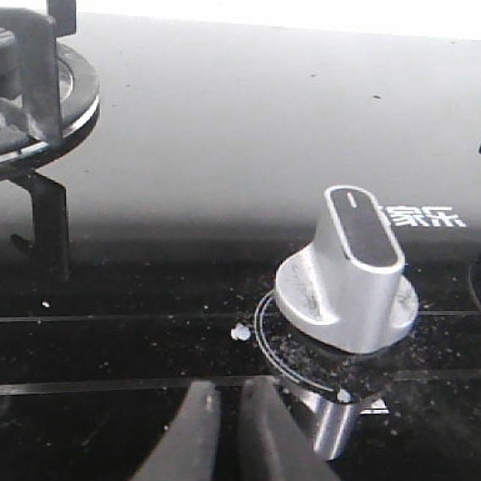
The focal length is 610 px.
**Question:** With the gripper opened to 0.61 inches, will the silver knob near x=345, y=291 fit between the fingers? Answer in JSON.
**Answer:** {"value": false}

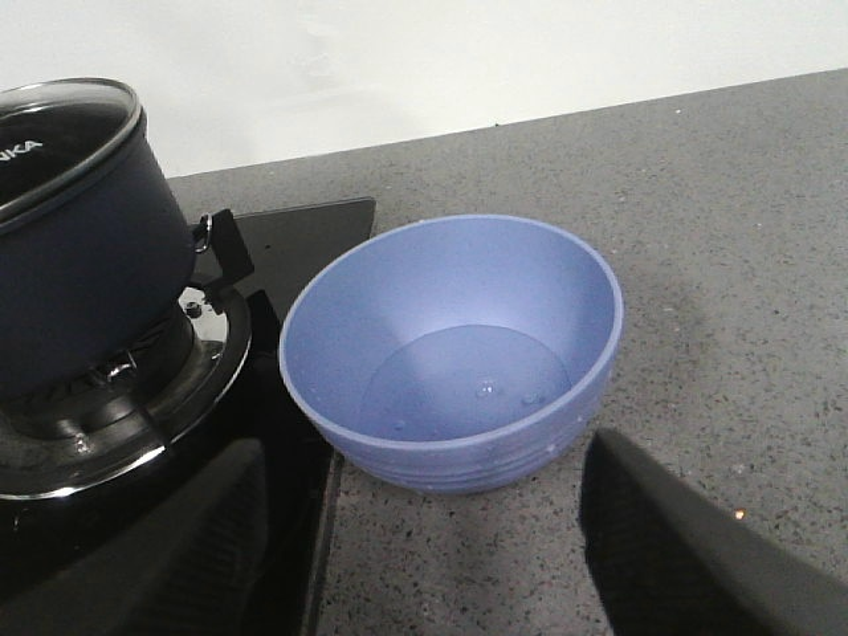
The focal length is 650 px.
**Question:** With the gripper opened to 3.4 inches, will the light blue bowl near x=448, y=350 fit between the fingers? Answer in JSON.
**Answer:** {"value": false}

